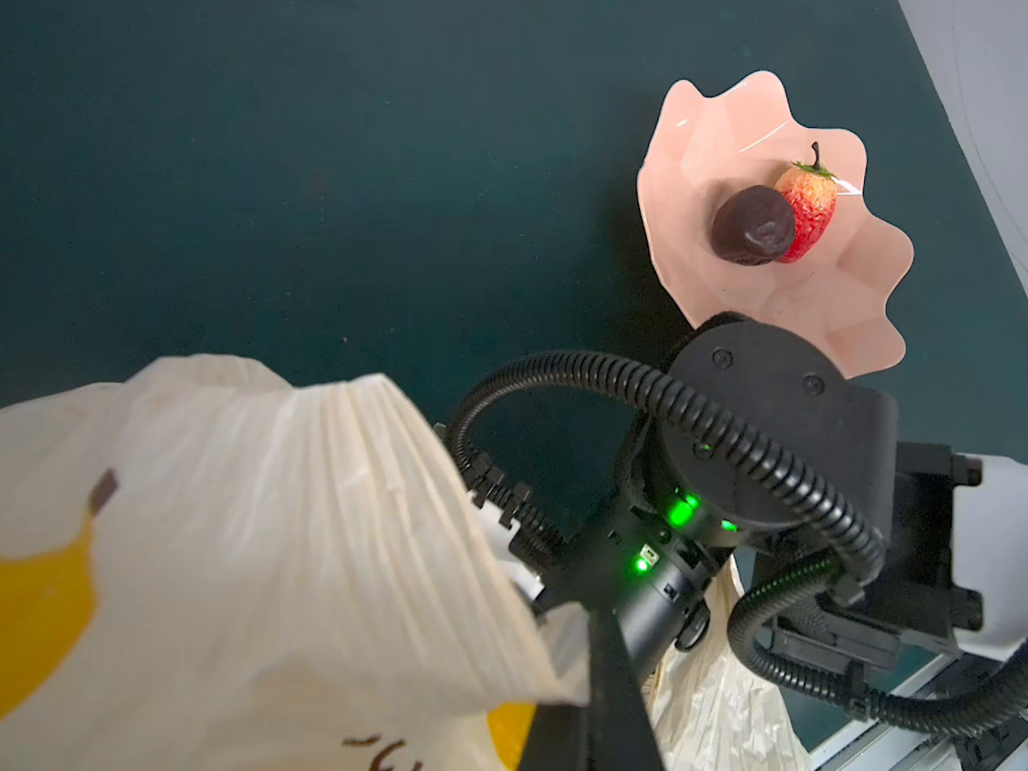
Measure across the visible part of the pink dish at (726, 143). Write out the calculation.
Actual span ≈ 22.9 cm
Opposite edges: (641, 168), (912, 259)
Span in pixels = √((912 - 641)² + (259 - 168)²) = 286 px
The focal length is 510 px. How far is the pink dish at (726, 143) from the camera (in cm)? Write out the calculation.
Distance from the camera = focal length · actual span / span in pixels = 510 · 22.9 / 286 = 40.8 cm
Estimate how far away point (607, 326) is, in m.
0.365
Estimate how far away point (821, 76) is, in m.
0.539
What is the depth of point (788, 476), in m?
0.134
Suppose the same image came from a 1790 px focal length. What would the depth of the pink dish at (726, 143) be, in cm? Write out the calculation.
Distance from the camera = focal length · actual span / span in pixels = 1790 · 22.9 / 286 = 143.3 cm
